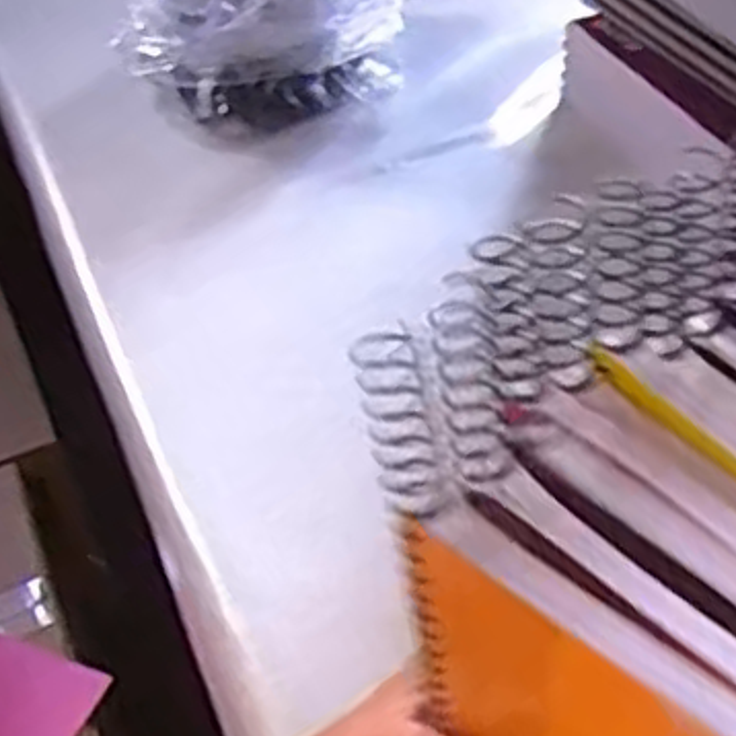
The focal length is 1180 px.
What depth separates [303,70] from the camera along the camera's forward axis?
0.75m

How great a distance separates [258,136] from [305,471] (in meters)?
0.22

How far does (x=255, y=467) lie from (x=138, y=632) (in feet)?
1.78

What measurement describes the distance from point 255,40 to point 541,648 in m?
0.47

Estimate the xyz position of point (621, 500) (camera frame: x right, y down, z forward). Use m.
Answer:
(0.048, 0.025, 0.226)

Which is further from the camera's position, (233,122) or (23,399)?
(23,399)

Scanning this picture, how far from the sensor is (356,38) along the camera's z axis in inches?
29.94

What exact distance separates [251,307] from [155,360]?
0.06 meters

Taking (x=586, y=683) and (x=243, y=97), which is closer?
(x=586, y=683)

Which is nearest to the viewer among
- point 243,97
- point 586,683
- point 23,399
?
point 586,683

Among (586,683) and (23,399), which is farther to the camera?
(23,399)

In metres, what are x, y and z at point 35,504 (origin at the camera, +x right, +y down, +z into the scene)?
(-0.309, 0.123, 1.166)

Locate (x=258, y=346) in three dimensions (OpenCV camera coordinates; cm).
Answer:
(-6.5, -1.5, 72.5)

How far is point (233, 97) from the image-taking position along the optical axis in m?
0.76

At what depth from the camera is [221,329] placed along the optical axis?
0.72m

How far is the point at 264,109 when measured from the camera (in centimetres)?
76.5

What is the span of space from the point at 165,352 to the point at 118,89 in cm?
22.4

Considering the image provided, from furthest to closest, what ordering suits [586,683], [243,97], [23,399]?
[23,399]
[243,97]
[586,683]

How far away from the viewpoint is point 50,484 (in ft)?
3.81

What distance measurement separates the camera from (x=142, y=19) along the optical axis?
735mm

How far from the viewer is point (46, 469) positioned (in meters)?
1.15

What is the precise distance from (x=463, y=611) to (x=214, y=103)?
1.533 feet

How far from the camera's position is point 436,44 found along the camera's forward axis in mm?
842
